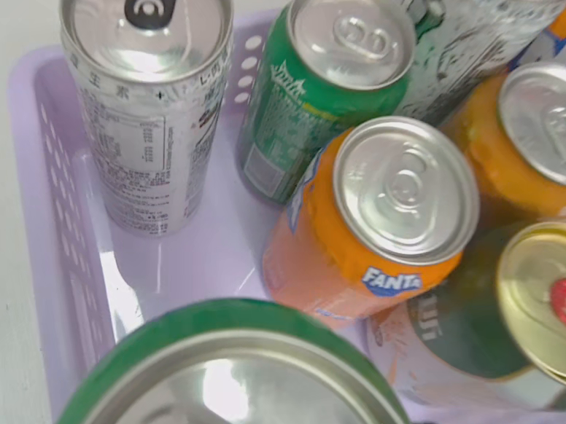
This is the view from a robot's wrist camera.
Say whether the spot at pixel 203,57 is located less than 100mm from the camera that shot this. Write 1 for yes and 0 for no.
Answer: 0
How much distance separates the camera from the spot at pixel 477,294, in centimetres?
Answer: The distance between the lens and the spot at pixel 477,294 is 19.4cm.
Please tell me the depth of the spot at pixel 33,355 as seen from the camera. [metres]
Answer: The distance between the lens and the spot at pixel 33,355 is 0.240m.
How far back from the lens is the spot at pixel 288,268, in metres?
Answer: The spot at pixel 288,268 sits 0.230m from the camera.
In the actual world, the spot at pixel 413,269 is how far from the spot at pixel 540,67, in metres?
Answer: A straight line from the spot at pixel 413,269 to the spot at pixel 540,67 would be 0.109m long.
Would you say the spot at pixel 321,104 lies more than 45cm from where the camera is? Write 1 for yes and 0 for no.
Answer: 0
